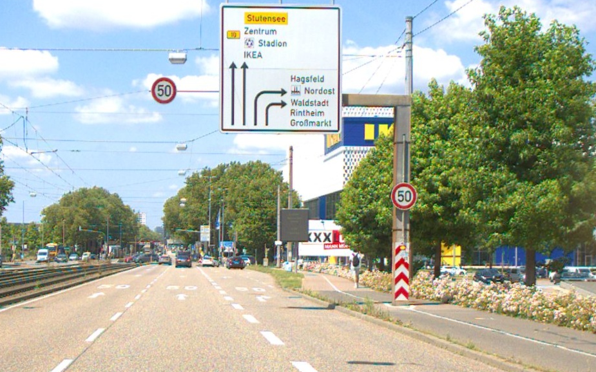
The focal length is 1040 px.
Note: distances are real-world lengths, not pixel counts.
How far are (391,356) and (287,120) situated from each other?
45.6 feet

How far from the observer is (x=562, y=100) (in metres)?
28.7

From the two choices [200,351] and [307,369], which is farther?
[200,351]

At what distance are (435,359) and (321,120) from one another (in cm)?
1432

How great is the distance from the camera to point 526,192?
2811 cm

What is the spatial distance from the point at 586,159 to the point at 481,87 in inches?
129

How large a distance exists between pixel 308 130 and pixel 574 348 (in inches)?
553

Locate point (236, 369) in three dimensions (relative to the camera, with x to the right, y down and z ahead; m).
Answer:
(-0.85, 2.41, 14.23)

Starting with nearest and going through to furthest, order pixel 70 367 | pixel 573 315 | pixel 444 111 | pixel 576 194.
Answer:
pixel 70 367 < pixel 573 315 < pixel 576 194 < pixel 444 111

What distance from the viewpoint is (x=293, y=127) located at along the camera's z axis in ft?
98.5

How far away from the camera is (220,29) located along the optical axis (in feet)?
97.0

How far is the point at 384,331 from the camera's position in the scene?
74.4ft

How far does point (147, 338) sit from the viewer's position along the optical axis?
62.3 ft

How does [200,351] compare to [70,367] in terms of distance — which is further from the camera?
[200,351]

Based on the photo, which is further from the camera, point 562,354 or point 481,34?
point 481,34

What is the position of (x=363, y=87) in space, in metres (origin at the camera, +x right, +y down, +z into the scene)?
(1.85, -2.66, 30.23)

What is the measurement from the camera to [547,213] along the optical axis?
27878 millimetres

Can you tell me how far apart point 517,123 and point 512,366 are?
47.5 ft

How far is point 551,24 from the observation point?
3056cm

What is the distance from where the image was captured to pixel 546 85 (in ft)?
94.8

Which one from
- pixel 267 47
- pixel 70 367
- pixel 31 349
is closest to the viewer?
pixel 70 367

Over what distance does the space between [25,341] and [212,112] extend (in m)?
13.0

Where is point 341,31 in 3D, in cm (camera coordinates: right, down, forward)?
(121, -420, 3035)
